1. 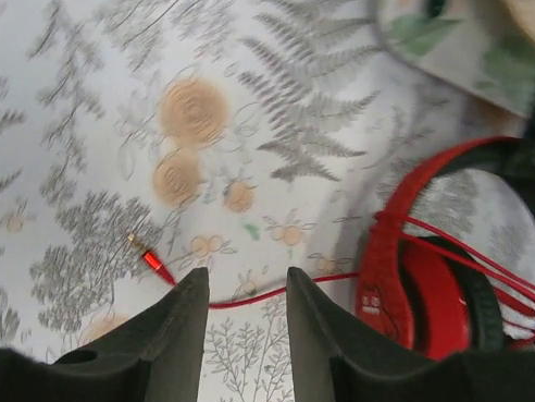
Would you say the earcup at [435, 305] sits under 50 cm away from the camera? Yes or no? Yes.
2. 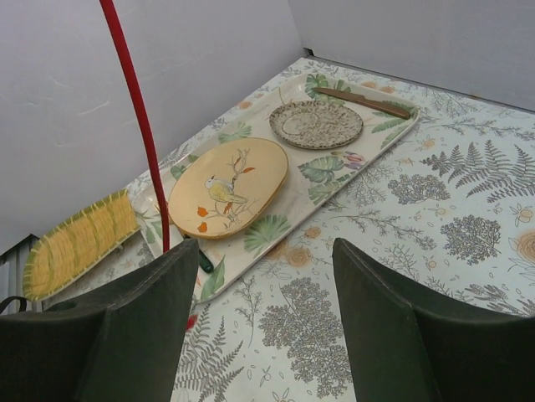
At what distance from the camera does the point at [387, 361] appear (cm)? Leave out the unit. 8.2
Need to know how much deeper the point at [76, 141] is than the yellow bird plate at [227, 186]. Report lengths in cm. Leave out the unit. 10.6
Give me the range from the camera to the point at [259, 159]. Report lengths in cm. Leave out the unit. 53.4
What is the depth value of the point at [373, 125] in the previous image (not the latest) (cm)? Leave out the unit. 29.9
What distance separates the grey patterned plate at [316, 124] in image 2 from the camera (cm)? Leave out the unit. 55.5
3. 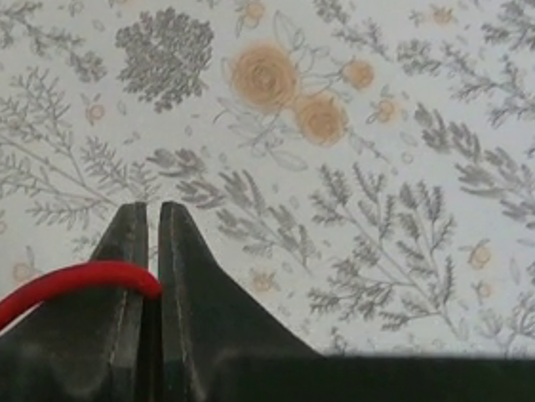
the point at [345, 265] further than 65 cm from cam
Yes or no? No.
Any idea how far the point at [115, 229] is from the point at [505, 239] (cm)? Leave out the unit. 37.4
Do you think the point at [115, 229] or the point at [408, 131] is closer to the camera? point at [115, 229]
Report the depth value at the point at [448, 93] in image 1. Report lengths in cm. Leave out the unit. 32.2
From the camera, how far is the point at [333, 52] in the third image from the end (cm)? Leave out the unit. 28.7
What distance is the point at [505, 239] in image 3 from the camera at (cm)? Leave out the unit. 46.3
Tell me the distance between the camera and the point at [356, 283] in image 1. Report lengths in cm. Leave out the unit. 29.6
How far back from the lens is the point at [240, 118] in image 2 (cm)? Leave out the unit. 65.4
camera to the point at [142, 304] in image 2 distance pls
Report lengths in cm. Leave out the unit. 8.5
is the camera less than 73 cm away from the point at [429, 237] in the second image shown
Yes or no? Yes.
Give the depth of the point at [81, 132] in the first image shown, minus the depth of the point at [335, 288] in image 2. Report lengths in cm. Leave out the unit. -13.8
